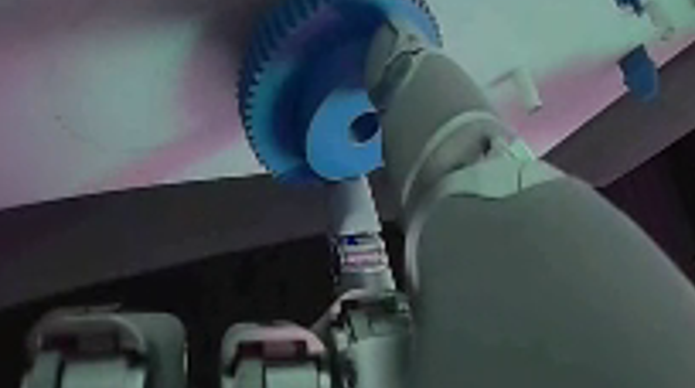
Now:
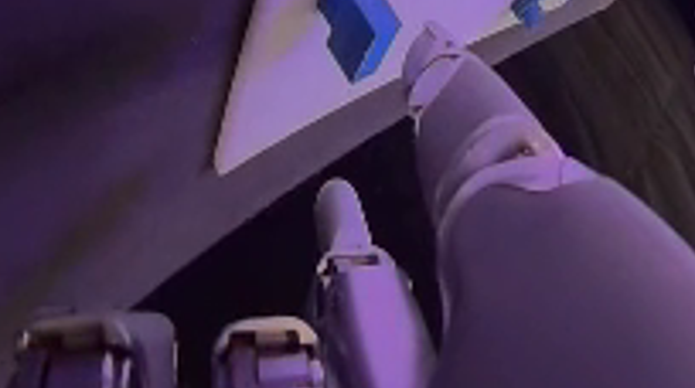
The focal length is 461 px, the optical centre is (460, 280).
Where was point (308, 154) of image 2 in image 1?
[117, 242]
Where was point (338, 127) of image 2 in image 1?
[160, 219]
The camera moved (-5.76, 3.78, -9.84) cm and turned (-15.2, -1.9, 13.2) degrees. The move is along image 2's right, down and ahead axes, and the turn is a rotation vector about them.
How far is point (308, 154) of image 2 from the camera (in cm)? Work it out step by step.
Match in image 1: (117, 242)
Lens distortion: too large to triangulate
Depth ~ 27.0 cm
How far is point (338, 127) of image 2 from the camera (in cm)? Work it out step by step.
Match in image 1: (160, 219)
Lens distortion: too large to triangulate
Depth ~ 27.1 cm
